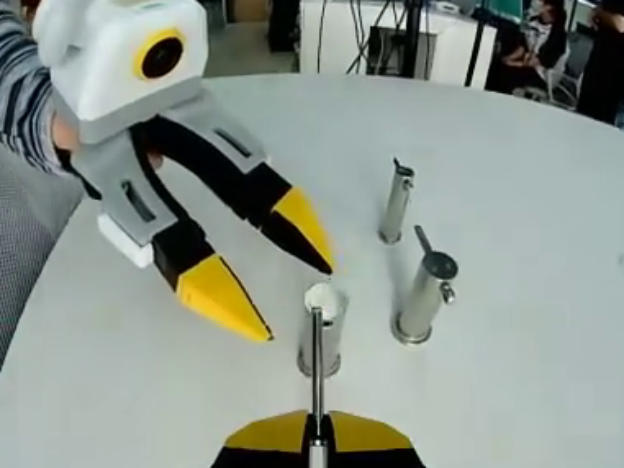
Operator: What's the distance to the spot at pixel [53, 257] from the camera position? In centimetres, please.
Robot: The camera is 24.7cm from the spot at pixel [53, 257].
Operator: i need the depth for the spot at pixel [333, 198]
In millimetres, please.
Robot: Close to 308mm.
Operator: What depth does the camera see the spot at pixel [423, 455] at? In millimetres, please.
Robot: The camera is 154mm from the spot at pixel [423, 455].
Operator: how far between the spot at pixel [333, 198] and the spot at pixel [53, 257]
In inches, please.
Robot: Around 10.3in, point to point.
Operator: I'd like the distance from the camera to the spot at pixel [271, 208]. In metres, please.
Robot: Estimated at 0.177m.
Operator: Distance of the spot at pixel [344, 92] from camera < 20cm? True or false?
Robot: false
